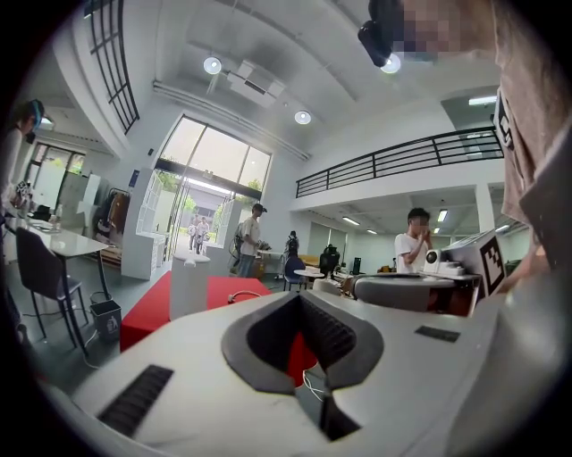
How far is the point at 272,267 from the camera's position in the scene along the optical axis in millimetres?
3863

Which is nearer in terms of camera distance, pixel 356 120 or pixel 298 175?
pixel 356 120

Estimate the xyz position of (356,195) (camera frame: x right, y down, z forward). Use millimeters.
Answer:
(1458, -706, 2836)

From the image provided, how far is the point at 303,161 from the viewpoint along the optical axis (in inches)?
190.10

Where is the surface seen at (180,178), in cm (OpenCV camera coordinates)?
(-285.9, -121.7, 278.3)

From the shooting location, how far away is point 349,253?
6617mm

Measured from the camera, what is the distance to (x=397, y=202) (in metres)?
2.620

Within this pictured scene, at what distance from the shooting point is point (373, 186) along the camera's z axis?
2543 mm

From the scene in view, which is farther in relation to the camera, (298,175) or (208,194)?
(298,175)

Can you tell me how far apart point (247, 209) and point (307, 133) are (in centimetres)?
350.0

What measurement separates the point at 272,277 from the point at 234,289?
9.938 ft

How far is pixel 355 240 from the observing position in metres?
6.503

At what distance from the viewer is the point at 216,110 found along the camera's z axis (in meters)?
2.699

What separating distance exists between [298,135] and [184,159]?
3915 millimetres

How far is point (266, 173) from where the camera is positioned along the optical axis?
4.177m

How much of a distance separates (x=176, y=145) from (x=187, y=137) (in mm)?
382

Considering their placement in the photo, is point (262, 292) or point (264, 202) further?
point (264, 202)

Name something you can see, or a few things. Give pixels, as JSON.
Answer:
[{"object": "kettle", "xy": [189, 286]}]
